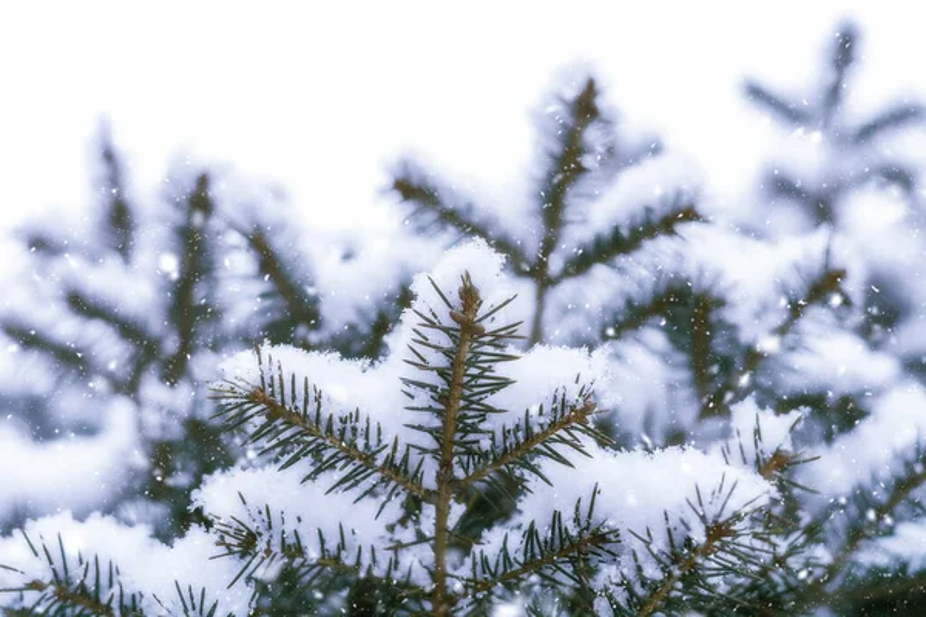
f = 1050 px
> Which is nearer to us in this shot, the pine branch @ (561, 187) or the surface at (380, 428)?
The surface at (380, 428)
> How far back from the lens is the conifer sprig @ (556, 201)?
0.61 meters
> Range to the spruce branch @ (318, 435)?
0.37 meters
